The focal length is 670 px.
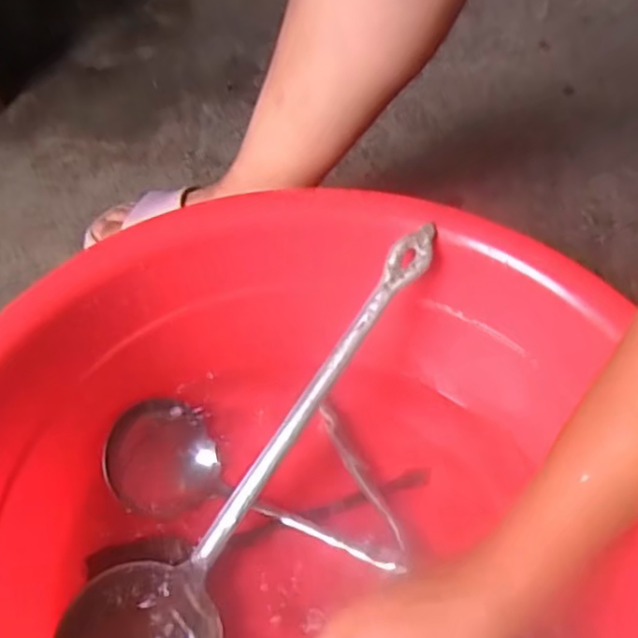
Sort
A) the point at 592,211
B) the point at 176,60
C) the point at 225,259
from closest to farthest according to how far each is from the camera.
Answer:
1. the point at 225,259
2. the point at 592,211
3. the point at 176,60

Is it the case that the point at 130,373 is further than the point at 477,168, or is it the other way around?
the point at 477,168

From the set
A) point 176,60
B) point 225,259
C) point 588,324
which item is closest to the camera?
point 588,324

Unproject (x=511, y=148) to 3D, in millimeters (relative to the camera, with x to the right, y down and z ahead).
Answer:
(231, -206, 839)

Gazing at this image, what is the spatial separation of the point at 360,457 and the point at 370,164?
0.41m

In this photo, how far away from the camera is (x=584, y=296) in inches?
17.43

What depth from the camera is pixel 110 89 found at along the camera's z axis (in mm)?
906

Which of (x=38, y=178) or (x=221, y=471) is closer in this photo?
(x=221, y=471)

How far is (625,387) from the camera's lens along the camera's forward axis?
0.30m

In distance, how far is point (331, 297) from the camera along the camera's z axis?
0.53m

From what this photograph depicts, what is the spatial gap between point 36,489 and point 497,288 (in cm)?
34.4

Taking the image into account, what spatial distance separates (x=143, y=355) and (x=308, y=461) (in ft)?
0.49

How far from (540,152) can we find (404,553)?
0.56 m

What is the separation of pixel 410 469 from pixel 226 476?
0.458 feet

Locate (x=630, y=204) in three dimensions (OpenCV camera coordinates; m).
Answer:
(0.328, -0.120, 0.737)

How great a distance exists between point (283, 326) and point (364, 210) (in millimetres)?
114

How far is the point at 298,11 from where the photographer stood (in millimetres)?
471

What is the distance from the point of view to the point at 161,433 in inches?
19.80

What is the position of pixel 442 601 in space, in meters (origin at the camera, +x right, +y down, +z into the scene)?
(0.061, 0.139, 0.327)

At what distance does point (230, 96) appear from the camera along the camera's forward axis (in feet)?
2.85

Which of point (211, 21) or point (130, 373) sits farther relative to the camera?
point (211, 21)

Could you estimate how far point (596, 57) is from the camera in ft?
3.20

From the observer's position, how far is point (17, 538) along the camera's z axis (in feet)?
1.36
